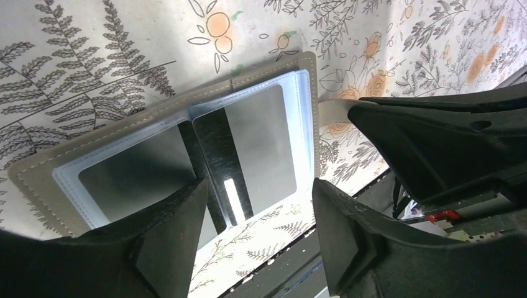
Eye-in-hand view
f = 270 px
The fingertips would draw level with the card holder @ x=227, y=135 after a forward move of 2 centimetres.
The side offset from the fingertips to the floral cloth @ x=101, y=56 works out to 6 centimetres to the left.
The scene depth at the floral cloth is 11 centimetres.
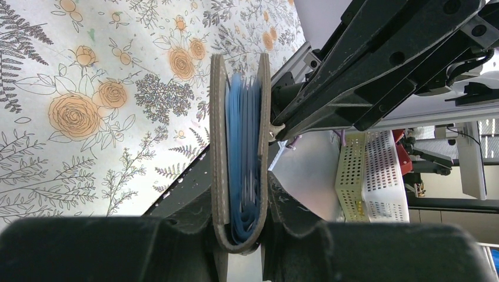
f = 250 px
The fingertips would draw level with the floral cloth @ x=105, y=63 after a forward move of 13 centimetres.
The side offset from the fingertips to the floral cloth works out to 14 centimetres to the left.
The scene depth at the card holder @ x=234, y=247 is 8 centimetres.
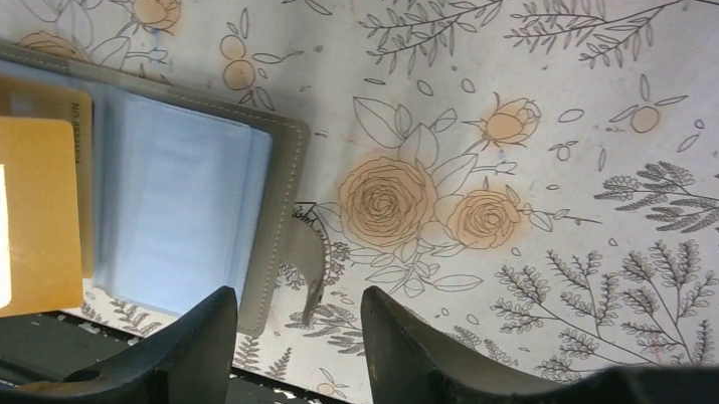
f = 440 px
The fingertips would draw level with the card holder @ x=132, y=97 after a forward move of 7 centimetres.
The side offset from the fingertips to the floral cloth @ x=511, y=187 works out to 8 centimetres to the right.
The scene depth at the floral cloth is 17 centimetres.
